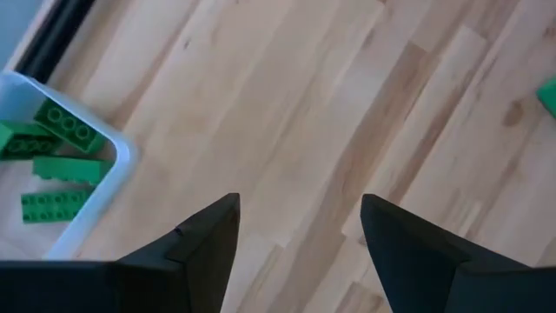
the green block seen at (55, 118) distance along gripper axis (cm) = 18.6
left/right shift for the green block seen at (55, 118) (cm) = 24.2 left
